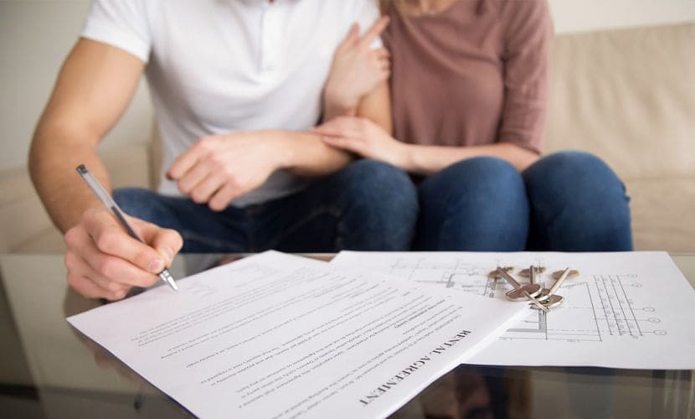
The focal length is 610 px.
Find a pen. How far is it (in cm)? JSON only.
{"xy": [119, 214], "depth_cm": 53.0}
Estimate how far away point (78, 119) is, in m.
0.769
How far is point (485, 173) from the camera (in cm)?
68.2
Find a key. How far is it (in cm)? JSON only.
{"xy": [522, 290], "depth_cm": 49.3}
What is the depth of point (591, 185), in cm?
66.8
